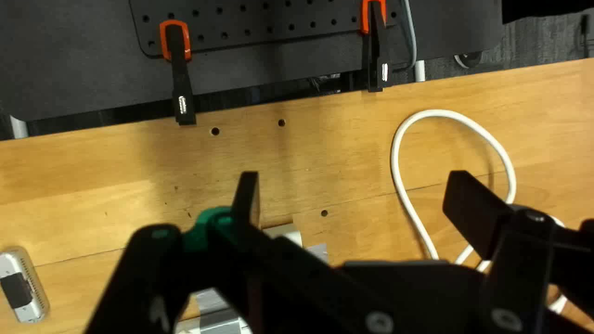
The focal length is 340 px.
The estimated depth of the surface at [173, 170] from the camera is 40.4 cm.
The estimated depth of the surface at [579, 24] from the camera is 148.6 cm.
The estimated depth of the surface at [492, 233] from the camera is 12.7 cm.
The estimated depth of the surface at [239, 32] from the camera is 37.8 cm.
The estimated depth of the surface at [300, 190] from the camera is 44.1 cm.
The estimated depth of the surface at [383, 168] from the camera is 45.9 cm.
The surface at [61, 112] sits 36.6 cm from the camera.
